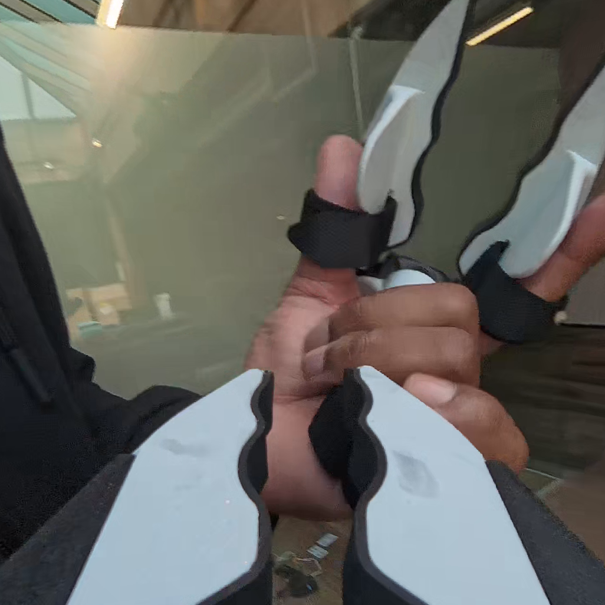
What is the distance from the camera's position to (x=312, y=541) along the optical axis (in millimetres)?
1986

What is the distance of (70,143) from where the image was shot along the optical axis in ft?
3.89

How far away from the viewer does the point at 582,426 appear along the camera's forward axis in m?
2.77

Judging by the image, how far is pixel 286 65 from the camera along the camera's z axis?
1446 mm

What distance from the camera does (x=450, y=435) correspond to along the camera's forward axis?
0.10 meters

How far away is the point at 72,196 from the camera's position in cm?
118.2

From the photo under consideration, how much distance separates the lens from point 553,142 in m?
0.18

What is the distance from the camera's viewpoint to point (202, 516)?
0.242 feet
